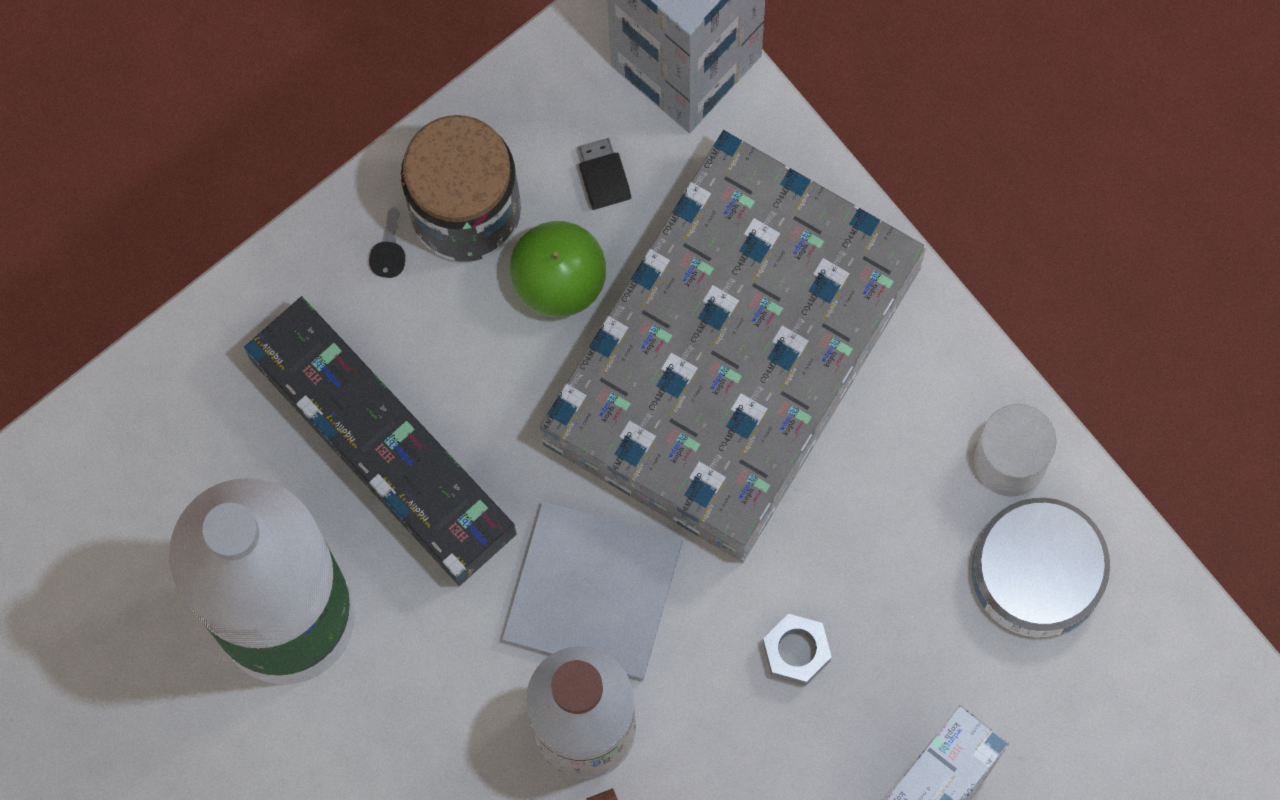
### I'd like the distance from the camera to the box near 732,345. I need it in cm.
244 cm

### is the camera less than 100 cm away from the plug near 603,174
No

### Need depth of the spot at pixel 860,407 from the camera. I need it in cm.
250 cm

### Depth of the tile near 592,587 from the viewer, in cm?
246 cm

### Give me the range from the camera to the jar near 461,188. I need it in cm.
242 cm

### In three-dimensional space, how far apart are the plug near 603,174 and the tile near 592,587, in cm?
27 cm

